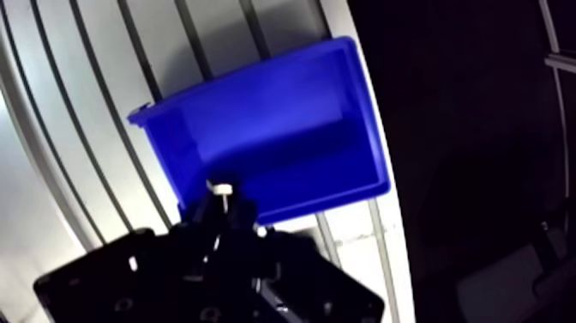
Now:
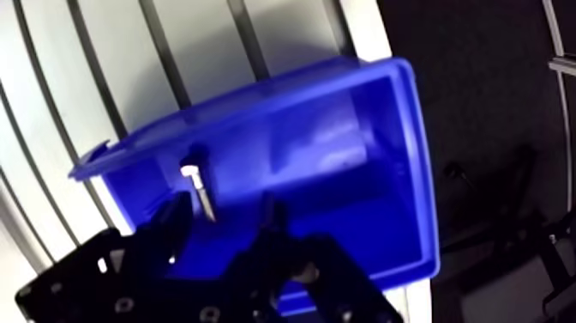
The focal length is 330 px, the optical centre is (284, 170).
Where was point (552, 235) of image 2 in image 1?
[544, 223]
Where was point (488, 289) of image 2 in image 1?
[482, 274]
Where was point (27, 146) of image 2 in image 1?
[73, 111]
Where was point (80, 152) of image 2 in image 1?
[123, 117]
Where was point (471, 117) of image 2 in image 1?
[468, 110]
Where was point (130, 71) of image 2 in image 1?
[167, 51]
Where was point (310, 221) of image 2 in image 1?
[300, 164]
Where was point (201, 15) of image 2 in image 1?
[220, 12]
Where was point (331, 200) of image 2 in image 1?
[316, 148]
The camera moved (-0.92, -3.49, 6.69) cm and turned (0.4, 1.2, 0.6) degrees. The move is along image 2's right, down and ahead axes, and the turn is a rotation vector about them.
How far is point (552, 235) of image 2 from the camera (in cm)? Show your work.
Match in image 1: (544, 223)
Lens distortion: too large to triangulate
Estimated depth ~ 74.1 cm
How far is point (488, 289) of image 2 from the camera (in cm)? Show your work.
Match in image 1: (482, 274)
Lens distortion: too large to triangulate
Estimated depth ~ 83.2 cm
